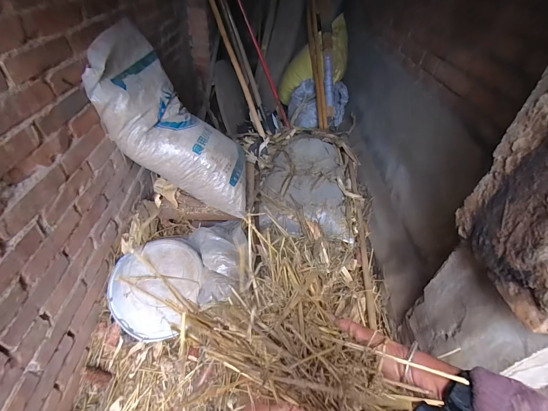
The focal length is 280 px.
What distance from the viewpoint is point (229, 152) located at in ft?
3.639

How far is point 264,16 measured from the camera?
2.169m

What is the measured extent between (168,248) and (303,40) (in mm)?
1779

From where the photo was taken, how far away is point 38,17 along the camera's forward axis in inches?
25.34

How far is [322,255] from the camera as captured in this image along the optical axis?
1.160 metres

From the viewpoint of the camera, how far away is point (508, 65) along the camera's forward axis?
27.68 inches

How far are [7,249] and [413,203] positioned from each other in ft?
3.931

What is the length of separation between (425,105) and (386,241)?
53.7cm

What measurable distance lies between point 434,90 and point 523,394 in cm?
99.1

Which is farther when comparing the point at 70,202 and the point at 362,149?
the point at 362,149

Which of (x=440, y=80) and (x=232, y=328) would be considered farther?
(x=440, y=80)

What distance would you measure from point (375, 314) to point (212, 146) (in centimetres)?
86.0

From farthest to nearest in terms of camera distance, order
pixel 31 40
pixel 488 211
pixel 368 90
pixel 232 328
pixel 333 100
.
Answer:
pixel 333 100
pixel 368 90
pixel 31 40
pixel 488 211
pixel 232 328

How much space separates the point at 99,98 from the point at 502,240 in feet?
3.387

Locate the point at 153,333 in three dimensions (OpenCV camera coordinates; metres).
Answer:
(-0.368, 0.390, 0.866)

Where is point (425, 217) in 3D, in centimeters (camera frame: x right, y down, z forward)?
(53.7, 4.2, 100.8)

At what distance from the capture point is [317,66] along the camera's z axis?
1.806m

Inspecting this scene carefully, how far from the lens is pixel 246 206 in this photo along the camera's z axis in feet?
3.695

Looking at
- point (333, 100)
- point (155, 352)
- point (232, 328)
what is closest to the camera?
point (232, 328)

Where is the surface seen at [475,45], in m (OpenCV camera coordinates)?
(0.583, -0.464, 0.822)

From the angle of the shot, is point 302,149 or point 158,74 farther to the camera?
point 302,149

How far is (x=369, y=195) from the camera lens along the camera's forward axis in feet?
4.306

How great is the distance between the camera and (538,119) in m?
0.421
